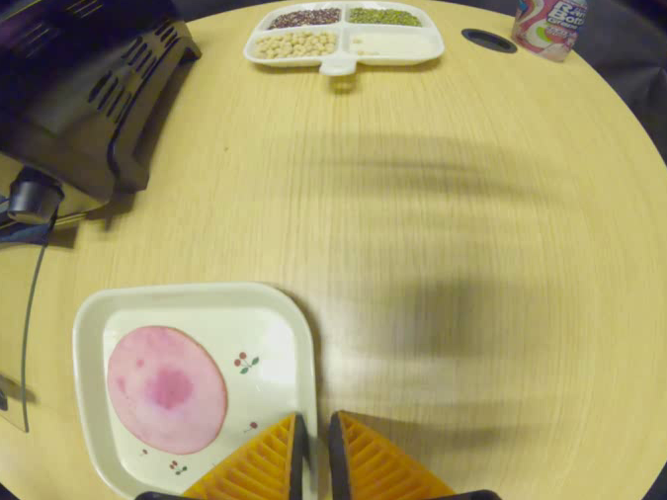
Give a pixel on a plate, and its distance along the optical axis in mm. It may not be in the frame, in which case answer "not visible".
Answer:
(192, 382), 133 millimeters
